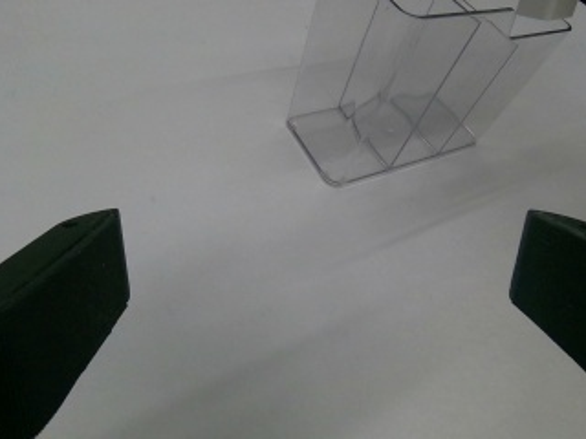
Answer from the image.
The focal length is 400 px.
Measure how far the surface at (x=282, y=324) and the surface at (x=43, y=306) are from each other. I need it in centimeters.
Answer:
12.1 cm
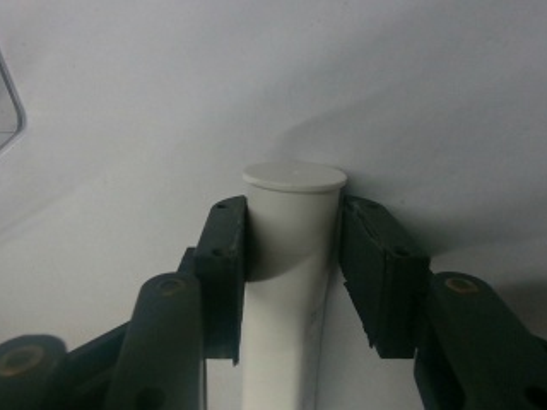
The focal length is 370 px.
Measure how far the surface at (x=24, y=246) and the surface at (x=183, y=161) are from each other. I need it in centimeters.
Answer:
12.4 cm
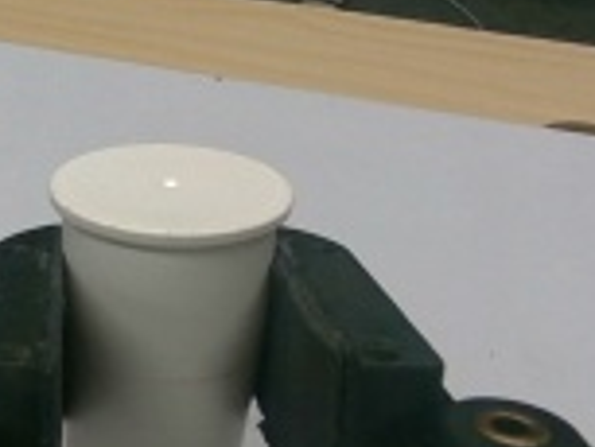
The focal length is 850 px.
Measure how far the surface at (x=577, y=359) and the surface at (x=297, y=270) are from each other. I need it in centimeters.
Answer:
18.7 cm
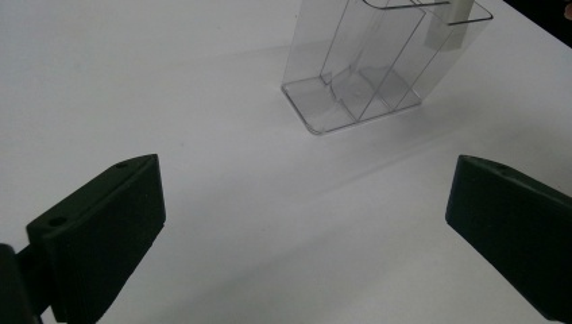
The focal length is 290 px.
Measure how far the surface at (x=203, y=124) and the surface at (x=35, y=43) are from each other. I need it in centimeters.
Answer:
14.1 cm
